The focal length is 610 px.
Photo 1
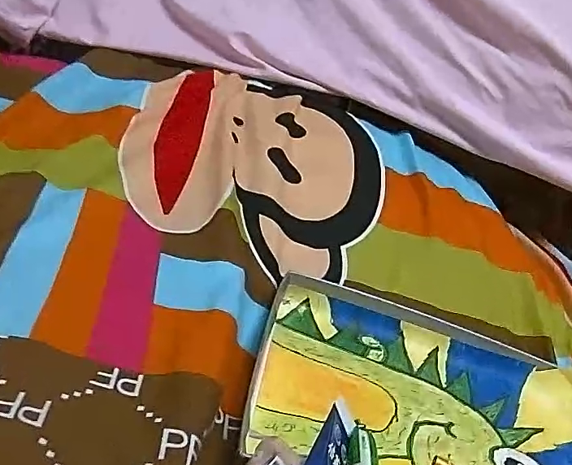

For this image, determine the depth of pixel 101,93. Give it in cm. 67.4cm
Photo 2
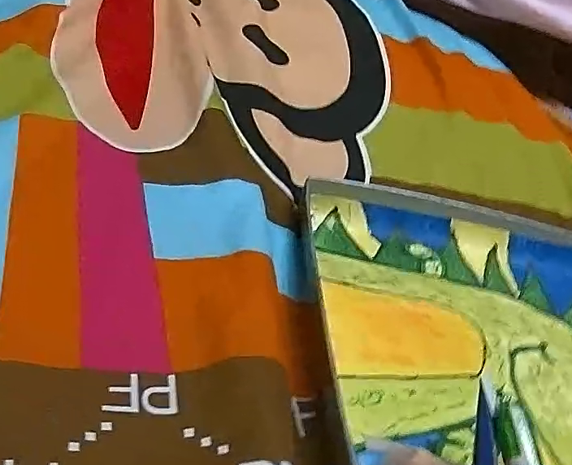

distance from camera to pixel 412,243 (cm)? 45.1cm
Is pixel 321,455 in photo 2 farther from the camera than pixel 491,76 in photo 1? no
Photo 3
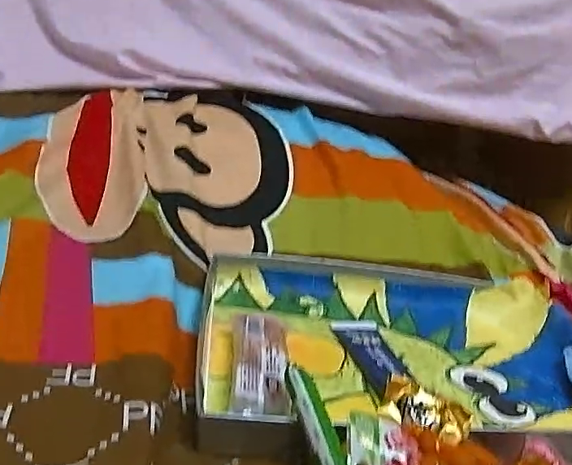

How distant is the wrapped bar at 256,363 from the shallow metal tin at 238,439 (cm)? 6.8cm
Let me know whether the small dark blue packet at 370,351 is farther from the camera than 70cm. no
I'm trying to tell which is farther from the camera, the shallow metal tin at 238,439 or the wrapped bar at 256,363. the wrapped bar
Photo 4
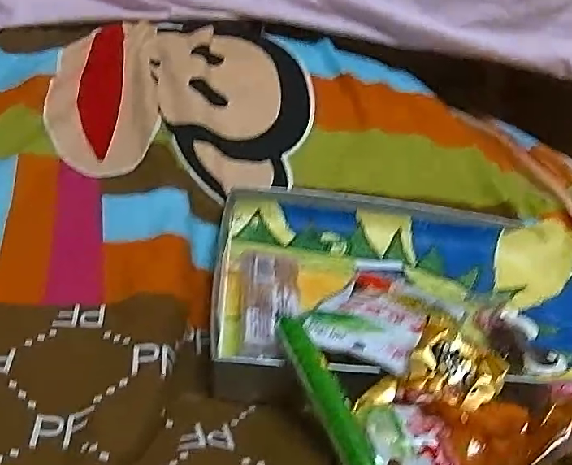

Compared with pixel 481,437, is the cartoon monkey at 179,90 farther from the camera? yes
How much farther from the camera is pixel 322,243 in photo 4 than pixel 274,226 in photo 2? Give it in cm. 16.1cm
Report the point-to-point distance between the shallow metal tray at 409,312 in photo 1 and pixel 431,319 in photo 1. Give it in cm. 2.4cm
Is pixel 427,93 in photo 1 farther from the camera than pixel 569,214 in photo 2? yes
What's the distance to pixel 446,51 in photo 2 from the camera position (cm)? 57.4cm
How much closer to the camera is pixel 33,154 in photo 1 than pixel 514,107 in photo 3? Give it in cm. 23.8cm
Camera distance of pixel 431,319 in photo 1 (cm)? 56.8cm
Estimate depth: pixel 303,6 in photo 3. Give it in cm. 79.7cm
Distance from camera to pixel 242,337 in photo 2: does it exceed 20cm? yes
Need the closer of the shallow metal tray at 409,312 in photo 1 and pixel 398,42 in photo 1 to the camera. the shallow metal tray at 409,312 in photo 1
